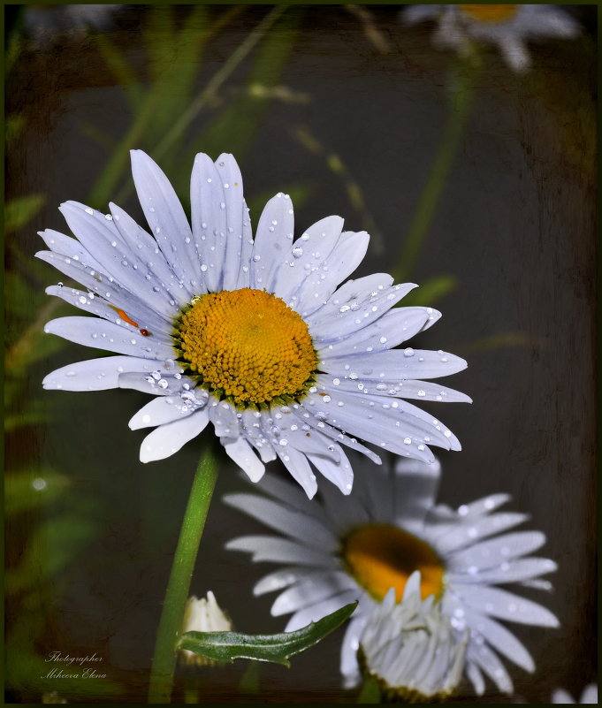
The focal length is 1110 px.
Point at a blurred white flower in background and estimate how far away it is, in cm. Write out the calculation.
Location: (394, 552)
Endpoints: (224, 499), (556, 619)
Span in the image = √((556 − 224)² + (619 − 499)²) = 353 px
Real span ≈ 4.3 cm
Depth = focal length × real span ÷ span in the image = 1110 × 4.3 ÷ 353 = 13.5 cm
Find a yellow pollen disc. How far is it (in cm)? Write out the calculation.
Location: (247, 345)
Endpoints: (180, 318), (311, 371)
Span in the image = √((311 − 180)² + (371 − 318)²) = 141 px
Real span ≈ 1.6 cm
Depth = focal length × real span ÷ span in the image = 1110 × 1.6 ÷ 141 = 12.6 cm
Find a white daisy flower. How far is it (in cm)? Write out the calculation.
Location: (246, 327)
Endpoints: (44, 232), (458, 444)
Span in the image = √((458 − 44)² + (444 − 232)²) = 465 px
Real span ≈ 5.4 cm
Depth = focal length × real span ÷ span in the image = 1110 × 5.4 ÷ 465 = 12.9 cm
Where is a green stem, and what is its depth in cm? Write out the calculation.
Location: (180, 579)
Endpoints: (154, 703), (212, 446)
Span in the image = √((212 − 154)² + (703 − 446)²) = 263 px
Real span ≈ 3.1 cm
Depth = focal length × real span ÷ span in the image = 1110 × 3.1 ÷ 263 = 13.1 cm
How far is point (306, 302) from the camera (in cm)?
13.3
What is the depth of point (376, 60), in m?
0.136
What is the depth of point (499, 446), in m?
0.135
